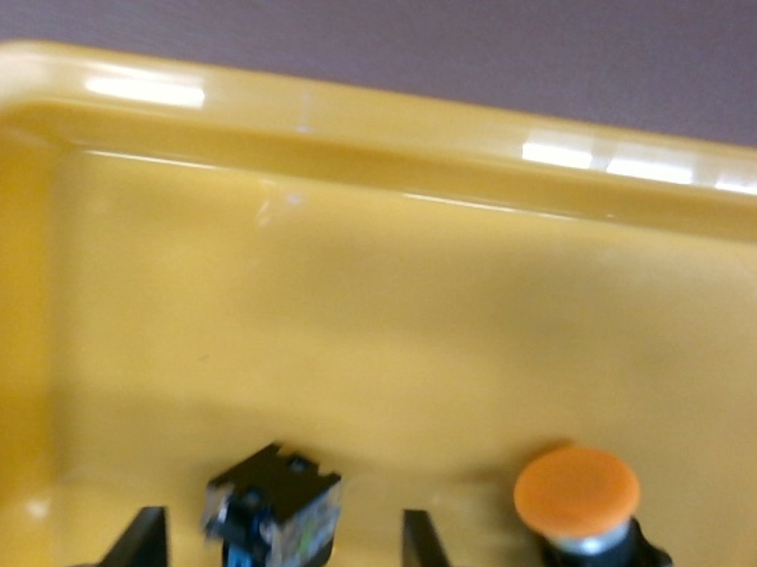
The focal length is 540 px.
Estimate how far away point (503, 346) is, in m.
0.18
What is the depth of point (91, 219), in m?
0.17
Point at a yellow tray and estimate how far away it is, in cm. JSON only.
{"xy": [186, 265], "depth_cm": 17.3}
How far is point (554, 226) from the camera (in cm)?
17.3
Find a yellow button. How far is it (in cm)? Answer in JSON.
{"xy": [579, 491], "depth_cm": 17.8}
